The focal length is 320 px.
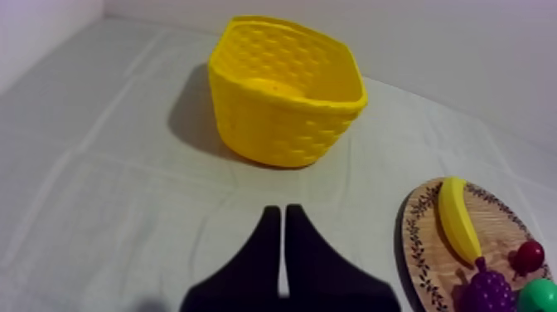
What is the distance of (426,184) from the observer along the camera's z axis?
0.446 metres

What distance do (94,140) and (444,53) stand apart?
72.0cm

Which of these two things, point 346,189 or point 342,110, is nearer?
point 342,110

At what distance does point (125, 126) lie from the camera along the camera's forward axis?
0.401m

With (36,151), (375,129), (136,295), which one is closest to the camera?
(136,295)

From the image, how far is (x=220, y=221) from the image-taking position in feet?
1.090

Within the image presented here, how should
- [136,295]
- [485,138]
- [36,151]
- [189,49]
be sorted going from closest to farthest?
[136,295] → [36,151] → [189,49] → [485,138]

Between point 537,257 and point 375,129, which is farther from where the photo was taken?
point 375,129

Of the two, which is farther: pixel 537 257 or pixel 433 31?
pixel 433 31

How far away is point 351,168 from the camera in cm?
45.6

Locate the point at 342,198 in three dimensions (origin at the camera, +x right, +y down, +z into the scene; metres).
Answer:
(0.083, 0.052, 0.406)

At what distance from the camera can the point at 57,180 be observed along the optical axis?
0.305 m

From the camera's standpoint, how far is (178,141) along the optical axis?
406 millimetres

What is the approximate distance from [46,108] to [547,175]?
3.710 ft

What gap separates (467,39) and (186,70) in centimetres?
62.0

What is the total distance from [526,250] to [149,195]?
528mm

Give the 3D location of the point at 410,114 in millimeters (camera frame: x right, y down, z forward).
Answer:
(281, -94, 637)

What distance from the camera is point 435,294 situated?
0.311 metres

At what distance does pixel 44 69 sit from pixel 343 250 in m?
0.574

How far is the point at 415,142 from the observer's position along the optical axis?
559mm

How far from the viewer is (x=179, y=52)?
23.20 inches

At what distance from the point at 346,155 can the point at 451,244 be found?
20.4 centimetres

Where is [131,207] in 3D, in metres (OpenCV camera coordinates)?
(-0.156, 0.052, 0.313)
